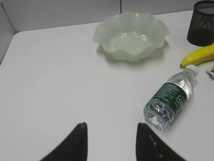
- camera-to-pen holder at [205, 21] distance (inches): 19.9
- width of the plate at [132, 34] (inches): 8.1
